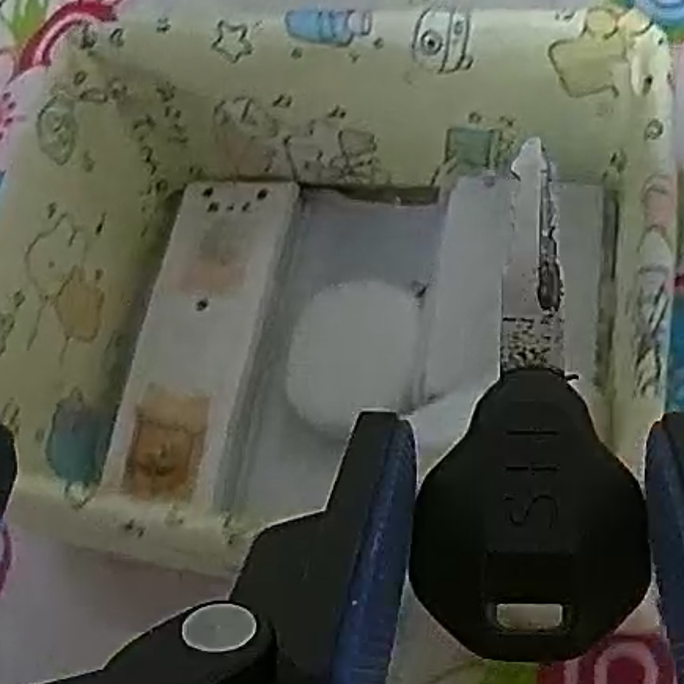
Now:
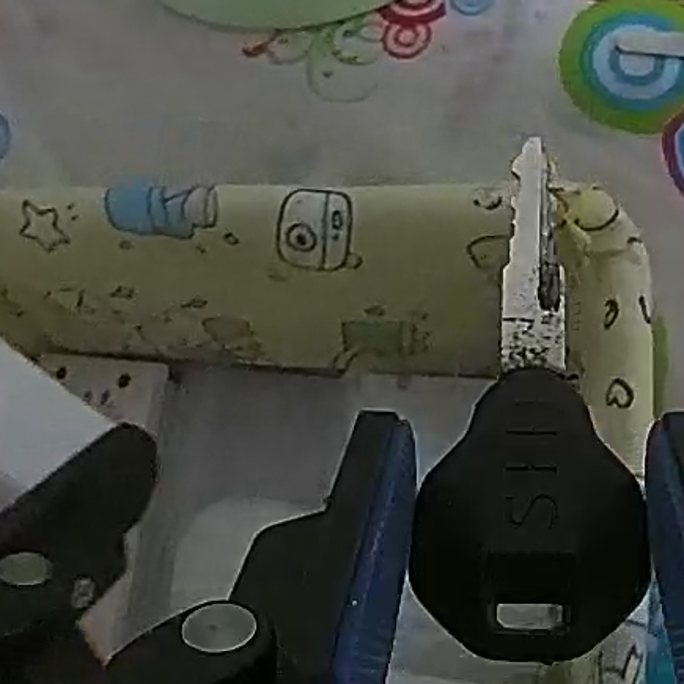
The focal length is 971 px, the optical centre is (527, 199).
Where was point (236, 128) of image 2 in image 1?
hidden
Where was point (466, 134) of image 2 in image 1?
hidden
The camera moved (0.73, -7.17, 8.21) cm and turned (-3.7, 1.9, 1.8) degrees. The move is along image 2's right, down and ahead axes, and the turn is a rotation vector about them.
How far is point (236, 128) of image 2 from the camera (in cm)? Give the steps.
In image 1: hidden, so can't triangulate
Depth ≈ 32.6 cm
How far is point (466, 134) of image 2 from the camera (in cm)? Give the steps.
In image 1: hidden, so can't triangulate
Depth ≈ 31.9 cm
